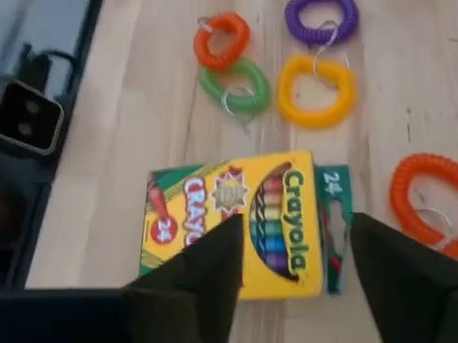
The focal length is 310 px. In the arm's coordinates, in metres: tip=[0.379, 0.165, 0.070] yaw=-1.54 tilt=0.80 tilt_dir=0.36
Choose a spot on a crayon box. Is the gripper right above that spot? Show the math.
Crayon box: pixel (258, 181)
Spot straight below the gripper: (318, 244)
Error right in the image ≈ -0.030 m
Error up in the image ≈ 0.034 m
Image right, in the arm's axes = (cos(yaw), sin(yaw)) = (cos(-1.54), sin(-1.54)) = (0.031, -1.000)
Image up, in the arm's axes = (-sin(yaw), cos(yaw)) = (1.000, 0.031)
Move = error right × image right + error up × image up = -0.030 × (0.031, -1.000) + 0.034 × (1.000, 0.031) = (0.033, 0.031) m
New position = tip + move = (0.379, 0.165) + (0.033, 0.031) = (0.412, 0.196) m
Distance to move = √(0.033² + 0.031²) = 0.045 m
Lined up (within 0.02 m)? 0.045 ≥ 0.02, so no
